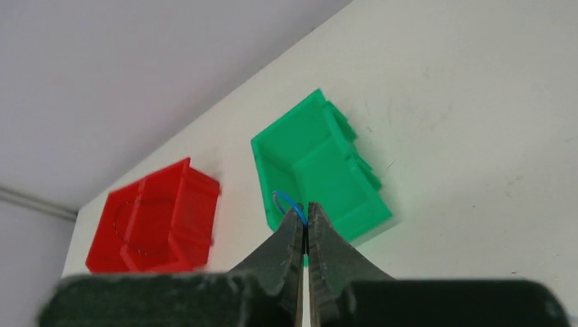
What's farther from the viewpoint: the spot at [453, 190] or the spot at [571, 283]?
The spot at [453, 190].

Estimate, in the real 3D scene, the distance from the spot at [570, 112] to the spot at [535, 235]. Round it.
13 centimetres.

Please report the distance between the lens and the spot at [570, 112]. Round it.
32 centimetres.

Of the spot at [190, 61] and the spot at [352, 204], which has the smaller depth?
The spot at [352, 204].

